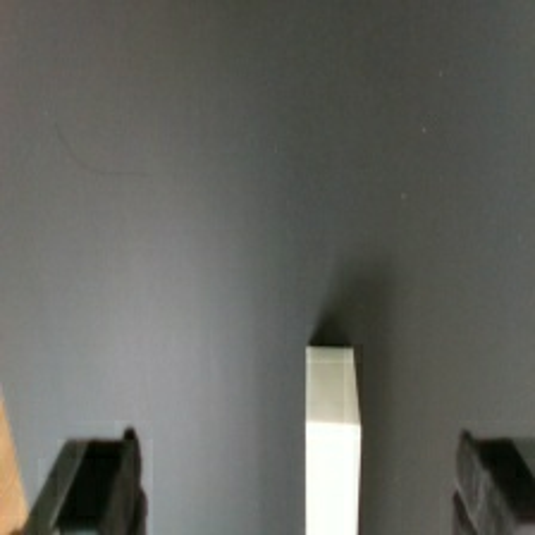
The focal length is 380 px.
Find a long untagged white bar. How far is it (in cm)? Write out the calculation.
Position in the image: (333, 414)
Edges: (306, 440), (359, 440)
Apparent size = 359 - 306 = 53 px
Actual size ≈ 2.0 cm
Depth = focal length * actual size / apparent size = 380 * 2.0 / 53 = 14.3 cm
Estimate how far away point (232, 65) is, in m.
0.14
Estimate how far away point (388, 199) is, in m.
0.15
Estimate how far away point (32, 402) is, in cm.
19.4
